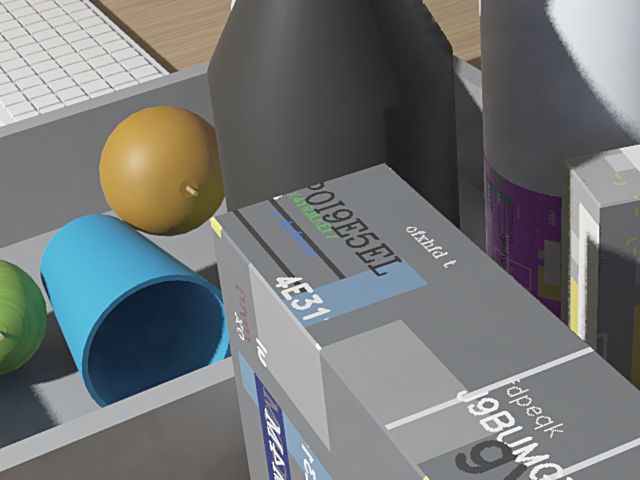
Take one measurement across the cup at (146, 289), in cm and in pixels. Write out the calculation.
Actual size: about 7.5 cm
Edges: (60, 325), (194, 271)
Size in pixels = sqrt((194 - 60)^2 + (325 - 271)^2) = 144 px
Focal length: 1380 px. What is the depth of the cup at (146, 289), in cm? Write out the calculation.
Distance from the camera = focal length * actual size / size in pixels = 1380 * 7.5 / 144 = 71.9 cm
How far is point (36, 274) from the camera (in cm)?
81.5
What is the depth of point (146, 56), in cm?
103.7
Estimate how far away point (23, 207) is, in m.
0.839
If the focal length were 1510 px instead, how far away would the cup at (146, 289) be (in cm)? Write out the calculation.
Distance from the camera = focal length * actual size / size in pixels = 1510 * 7.5 / 144 = 78.6 cm
